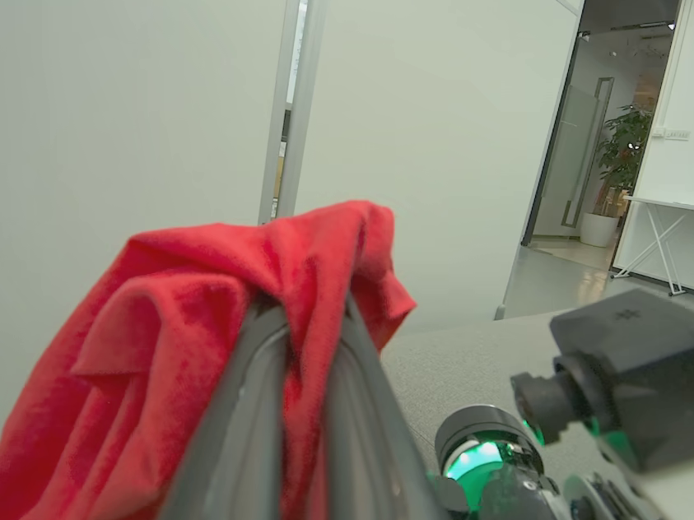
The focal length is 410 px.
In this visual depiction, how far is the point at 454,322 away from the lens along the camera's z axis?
1.372 metres

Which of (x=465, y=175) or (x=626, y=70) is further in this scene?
(x=626, y=70)

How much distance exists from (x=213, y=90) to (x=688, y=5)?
3.896 metres

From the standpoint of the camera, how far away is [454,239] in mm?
1237

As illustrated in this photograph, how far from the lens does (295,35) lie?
29.49 inches

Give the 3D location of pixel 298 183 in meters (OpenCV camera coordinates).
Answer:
(-0.103, -0.164, 0.850)

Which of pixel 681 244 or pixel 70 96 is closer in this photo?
pixel 70 96

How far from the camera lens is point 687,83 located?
3.082 meters

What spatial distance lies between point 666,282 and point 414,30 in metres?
3.388

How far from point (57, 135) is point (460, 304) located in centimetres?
118.7

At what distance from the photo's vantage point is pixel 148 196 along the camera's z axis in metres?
0.660

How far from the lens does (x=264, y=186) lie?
802mm

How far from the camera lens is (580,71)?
4.165 metres

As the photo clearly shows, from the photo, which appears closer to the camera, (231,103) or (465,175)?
(231,103)

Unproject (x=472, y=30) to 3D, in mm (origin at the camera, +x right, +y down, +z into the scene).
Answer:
(318, -584, 1032)

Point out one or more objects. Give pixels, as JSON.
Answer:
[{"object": "cloth", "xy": [174, 324]}]

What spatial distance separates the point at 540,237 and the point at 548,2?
139.22 inches

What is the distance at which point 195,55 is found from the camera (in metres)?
0.640
